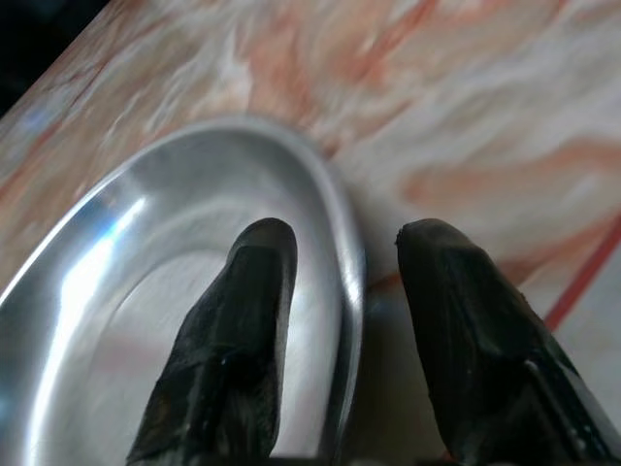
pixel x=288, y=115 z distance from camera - 19.6 centimeters
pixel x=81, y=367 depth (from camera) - 19.0 centimeters
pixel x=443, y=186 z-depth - 12.9 centimeters
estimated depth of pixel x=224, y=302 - 6.7 centimeters
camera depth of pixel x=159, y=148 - 19.4 centimeters
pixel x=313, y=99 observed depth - 19.4 centimeters
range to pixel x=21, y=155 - 48.7 centimeters
